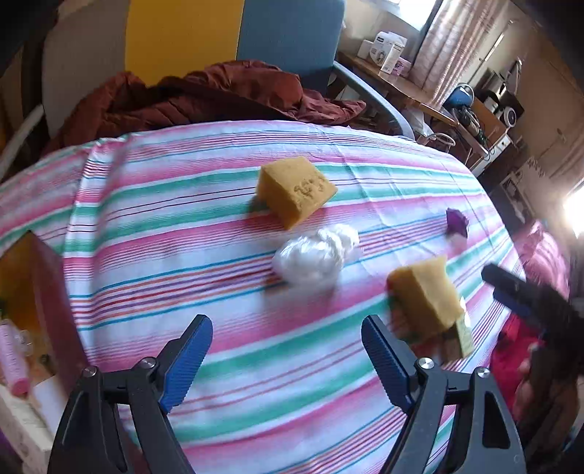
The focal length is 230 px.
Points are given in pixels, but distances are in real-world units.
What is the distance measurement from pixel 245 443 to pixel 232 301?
0.378 feet

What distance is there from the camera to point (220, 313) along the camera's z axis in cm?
16.5

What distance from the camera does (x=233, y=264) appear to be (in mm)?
185

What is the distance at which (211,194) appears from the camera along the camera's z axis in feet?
0.692

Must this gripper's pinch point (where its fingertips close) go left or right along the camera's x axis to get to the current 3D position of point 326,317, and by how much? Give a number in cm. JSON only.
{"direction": "right", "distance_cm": 3.4}

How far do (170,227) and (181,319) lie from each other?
8.4 centimetres

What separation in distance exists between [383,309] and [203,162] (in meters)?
0.249

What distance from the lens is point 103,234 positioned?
16.4 cm

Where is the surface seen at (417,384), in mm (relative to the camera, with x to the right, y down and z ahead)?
(48, 48, 62)

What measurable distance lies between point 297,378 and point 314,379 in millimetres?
14

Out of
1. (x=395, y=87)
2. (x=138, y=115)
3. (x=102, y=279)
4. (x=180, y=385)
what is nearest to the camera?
(x=180, y=385)

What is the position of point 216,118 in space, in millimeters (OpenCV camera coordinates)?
(-120, -233, 317)

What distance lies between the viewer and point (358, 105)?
0.452 m

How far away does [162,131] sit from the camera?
9.50 inches

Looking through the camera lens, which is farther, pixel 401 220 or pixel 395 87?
pixel 395 87

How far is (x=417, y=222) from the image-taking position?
27.9 centimetres

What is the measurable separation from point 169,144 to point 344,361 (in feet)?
1.007

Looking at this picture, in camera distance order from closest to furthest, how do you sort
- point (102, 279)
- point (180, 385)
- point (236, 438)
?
point (180, 385) → point (236, 438) → point (102, 279)

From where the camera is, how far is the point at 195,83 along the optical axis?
0.282m

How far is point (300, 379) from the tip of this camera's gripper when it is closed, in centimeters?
6.8

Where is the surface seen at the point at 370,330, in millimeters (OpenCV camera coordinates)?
(41, 37, 102)

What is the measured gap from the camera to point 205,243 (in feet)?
0.613

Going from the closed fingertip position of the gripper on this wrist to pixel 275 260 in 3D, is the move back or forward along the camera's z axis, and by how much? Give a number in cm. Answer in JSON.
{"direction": "forward", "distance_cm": 4.5}

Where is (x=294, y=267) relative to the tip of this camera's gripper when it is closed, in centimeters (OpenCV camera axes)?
(0.6, -2.6, 4.0)

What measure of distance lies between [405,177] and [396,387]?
13.76 inches

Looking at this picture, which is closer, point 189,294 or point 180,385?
point 180,385

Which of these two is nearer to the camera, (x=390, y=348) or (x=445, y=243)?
(x=390, y=348)
